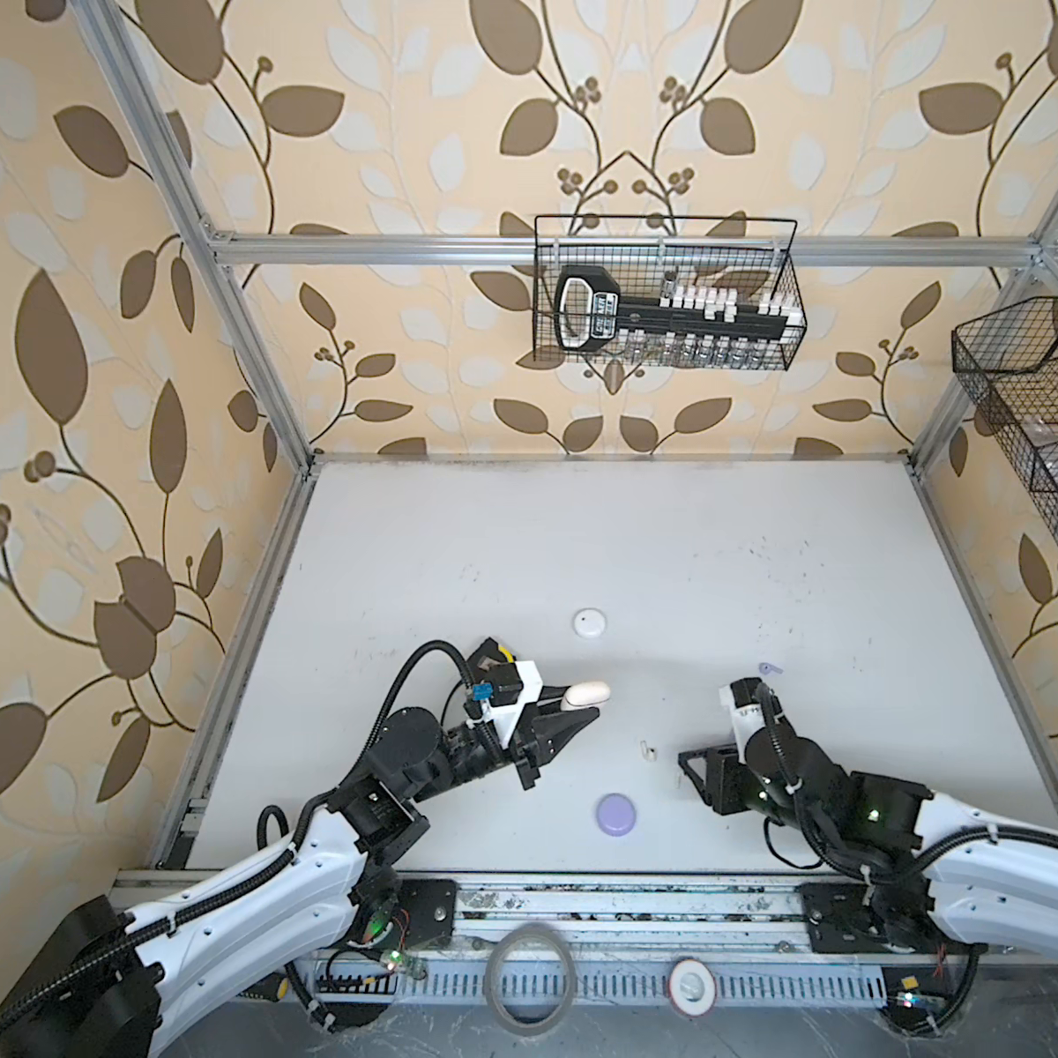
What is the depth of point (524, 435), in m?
1.229
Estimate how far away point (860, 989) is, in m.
0.710
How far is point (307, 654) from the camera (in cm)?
98.0
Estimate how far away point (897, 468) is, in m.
1.218
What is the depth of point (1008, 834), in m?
0.522
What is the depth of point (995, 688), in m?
0.940
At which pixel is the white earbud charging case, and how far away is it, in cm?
(589, 622), 98.4 cm
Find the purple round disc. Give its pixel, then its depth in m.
(615, 815), 0.817 m
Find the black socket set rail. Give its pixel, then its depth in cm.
(591, 315), 85.7 cm
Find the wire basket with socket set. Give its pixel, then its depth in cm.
(610, 293), 82.6 cm
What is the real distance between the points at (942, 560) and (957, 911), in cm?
61.7
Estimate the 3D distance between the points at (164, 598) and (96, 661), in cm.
14.7
